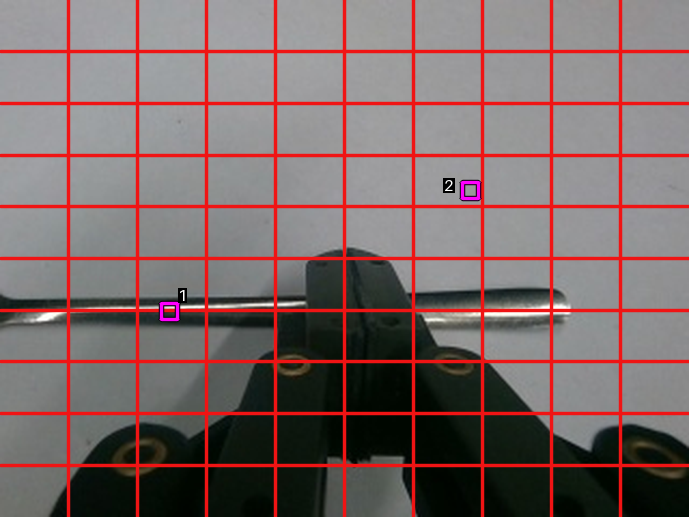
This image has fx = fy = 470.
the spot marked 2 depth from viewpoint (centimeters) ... 14.0
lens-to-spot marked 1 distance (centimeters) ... 10.8
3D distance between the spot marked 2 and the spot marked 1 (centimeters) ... 9.0
